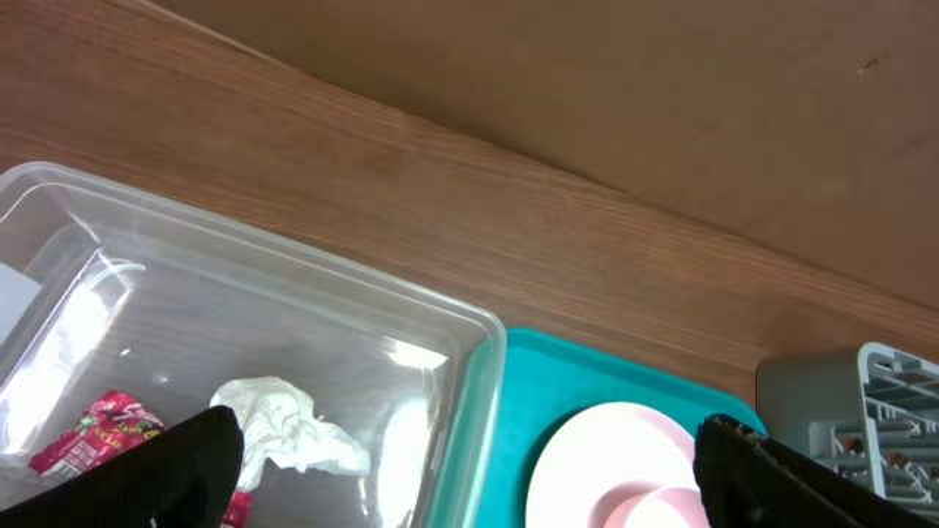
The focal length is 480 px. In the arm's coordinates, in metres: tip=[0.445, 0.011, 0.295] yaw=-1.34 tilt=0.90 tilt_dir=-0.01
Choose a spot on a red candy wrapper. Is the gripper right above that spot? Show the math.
Red candy wrapper: at (119, 424)
Where the gripper would land: (357, 459)
Offset right in the image ~ -0.153 m
Offset up in the image ~ 0.018 m
Image right, in the arm's axes = (cos(yaw), sin(yaw)) = (cos(-1.34), sin(-1.34)) = (0.229, -0.973)
Image up, in the arm's axes = (-sin(yaw), cos(yaw)) = (0.973, 0.229)
Move = offset right * image right + offset up * image up = -0.153 * (0.229, -0.973) + 0.018 * (0.973, 0.229) = (-0.018, 0.153) m
Goal = tip + move = (0.445, 0.011) + (-0.018, 0.153) = (0.427, 0.164) m
Distance to move = sqrt((-0.018)**2 + 0.153**2) = 0.154 m
Lined up (within 0.02 m)? 0.154 >= 0.02, so no
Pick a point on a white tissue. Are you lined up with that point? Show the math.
White tissue: at (288, 437)
Where the gripper would land: (357, 459)
Offset right in the image ~ -0.047 m
Offset up in the image ~ 0.012 m
Image right, in the arm's axes = (cos(yaw), sin(yaw)) = (cos(-1.34), sin(-1.34)) = (0.229, -0.973)
Image up, in the arm's axes = (-sin(yaw), cos(yaw)) = (0.973, 0.229)
Move = offset right * image right + offset up * image up = -0.047 * (0.229, -0.973) + 0.012 * (0.973, 0.229) = (0.001, 0.048) m
Goal = tip + move = (0.445, 0.011) + (0.001, 0.048) = (0.446, 0.059) m
Distance to move = sqrt(0.001**2 + 0.048**2) = 0.048 m
Lined up (within 0.02 m)? 0.048 >= 0.02, so no
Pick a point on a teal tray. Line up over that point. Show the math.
Teal tray: at (565, 379)
Where the gripper would land: (357, 459)
Offset right in the image ~ 0.179 m
Offset up in the image ~ 0.071 m
Image right, in the arm's axes = (cos(yaw), sin(yaw)) = (cos(-1.34), sin(-1.34)) = (0.229, -0.973)
Image up, in the arm's axes = (-sin(yaw), cos(yaw)) = (0.973, 0.229)
Move = offset right * image right + offset up * image up = 0.179 * (0.229, -0.973) + 0.071 * (0.973, 0.229) = (0.110, -0.158) m
Goal = tip + move = (0.445, 0.011) + (0.110, -0.158) = (0.555, -0.147) m
Distance to move = sqrt(0.110**2 + (-0.158)**2) = 0.193 m
Lined up before moving (within 0.02 m)? 0.193 >= 0.02, so no
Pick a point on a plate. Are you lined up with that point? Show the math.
Plate: at (618, 453)
Where the gripper would land: (357, 459)
Offset right in the image ~ 0.226 m
Offset up in the image ~ 0.009 m
Image right, in the arm's axes = (cos(yaw), sin(yaw)) = (cos(-1.34), sin(-1.34)) = (0.229, -0.973)
Image up, in the arm's axes = (-sin(yaw), cos(yaw)) = (0.973, 0.229)
Move = offset right * image right + offset up * image up = 0.226 * (0.229, -0.973) + 0.009 * (0.973, 0.229) = (0.061, -0.218) m
Goal = tip + move = (0.445, 0.011) + (0.061, -0.218) = (0.506, -0.207) m
Distance to move = sqrt(0.061**2 + (-0.218)**2) = 0.226 m
Lined up (within 0.02 m)? 0.226 >= 0.02, so no
